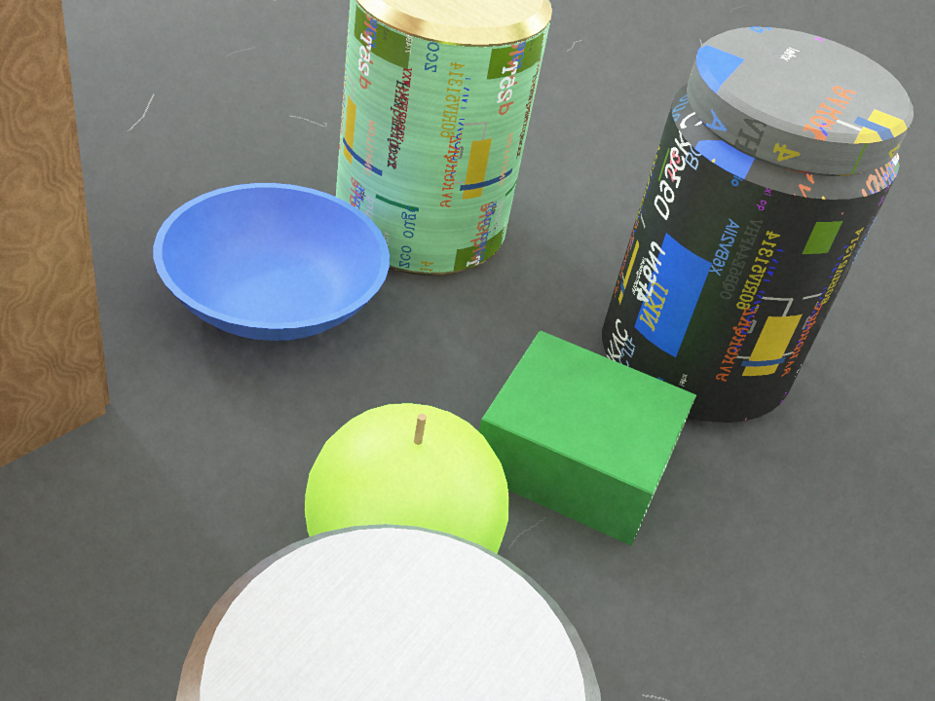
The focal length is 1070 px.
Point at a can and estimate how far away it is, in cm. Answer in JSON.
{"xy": [438, 123], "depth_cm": 38.5}
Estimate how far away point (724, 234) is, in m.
0.34
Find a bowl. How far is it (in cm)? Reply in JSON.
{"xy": [271, 260], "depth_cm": 42.5}
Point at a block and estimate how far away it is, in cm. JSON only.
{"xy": [584, 434], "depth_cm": 34.7}
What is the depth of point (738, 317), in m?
0.36
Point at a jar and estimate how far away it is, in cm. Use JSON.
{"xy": [754, 215], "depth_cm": 33.2}
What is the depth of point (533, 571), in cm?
33.9
